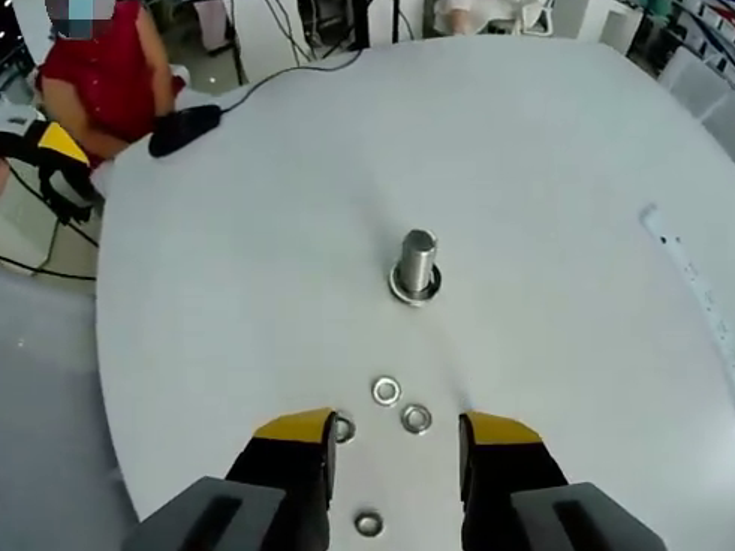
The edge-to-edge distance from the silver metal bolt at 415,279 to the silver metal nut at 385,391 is 0.051 m.
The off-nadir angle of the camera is 26°.
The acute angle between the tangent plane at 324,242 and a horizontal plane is 0°.
